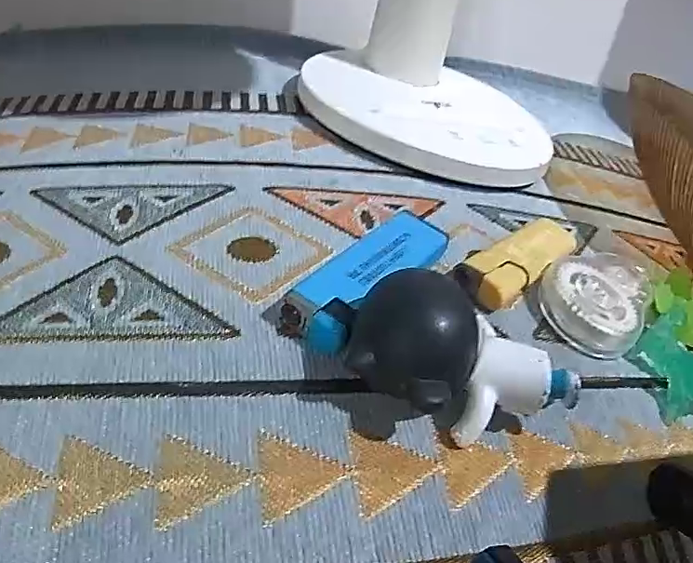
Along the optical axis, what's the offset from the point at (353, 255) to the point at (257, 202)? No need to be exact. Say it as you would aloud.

Four centimetres

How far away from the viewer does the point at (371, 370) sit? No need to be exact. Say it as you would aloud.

Sixteen centimetres

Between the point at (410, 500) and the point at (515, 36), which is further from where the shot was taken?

The point at (515, 36)

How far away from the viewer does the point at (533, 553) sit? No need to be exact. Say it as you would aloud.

Fourteen centimetres

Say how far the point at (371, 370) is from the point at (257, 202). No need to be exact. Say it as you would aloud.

Eleven centimetres

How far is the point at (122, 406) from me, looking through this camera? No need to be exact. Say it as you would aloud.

Fifteen centimetres

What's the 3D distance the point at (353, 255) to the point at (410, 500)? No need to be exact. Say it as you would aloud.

Nine centimetres

